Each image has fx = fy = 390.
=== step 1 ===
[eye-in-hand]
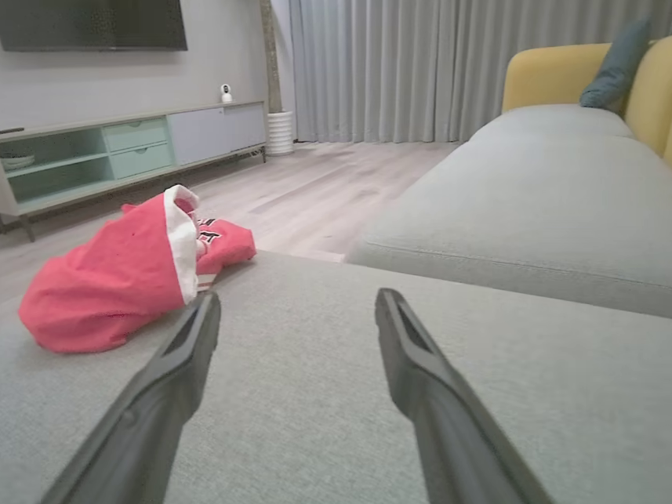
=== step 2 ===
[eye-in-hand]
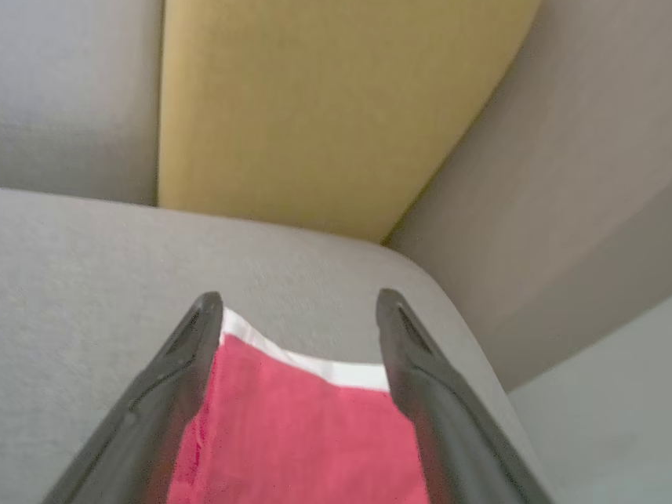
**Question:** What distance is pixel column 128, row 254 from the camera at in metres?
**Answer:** 0.25 meters

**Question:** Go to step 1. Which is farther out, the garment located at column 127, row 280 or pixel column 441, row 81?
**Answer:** Pixel column 441, row 81

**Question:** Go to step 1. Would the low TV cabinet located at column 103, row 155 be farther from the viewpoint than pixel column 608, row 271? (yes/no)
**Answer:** Yes

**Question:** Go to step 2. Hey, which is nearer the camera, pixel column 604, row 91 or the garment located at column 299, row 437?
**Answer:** The garment located at column 299, row 437

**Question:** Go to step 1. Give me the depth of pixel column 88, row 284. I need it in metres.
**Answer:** 0.32 meters

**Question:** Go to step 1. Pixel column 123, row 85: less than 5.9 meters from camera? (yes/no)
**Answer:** Yes

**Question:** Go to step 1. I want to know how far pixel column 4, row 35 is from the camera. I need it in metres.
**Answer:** 1.73 meters

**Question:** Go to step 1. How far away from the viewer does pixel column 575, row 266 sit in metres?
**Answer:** 0.53 meters

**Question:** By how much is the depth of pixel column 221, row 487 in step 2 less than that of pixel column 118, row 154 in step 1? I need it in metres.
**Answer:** 1.97 meters

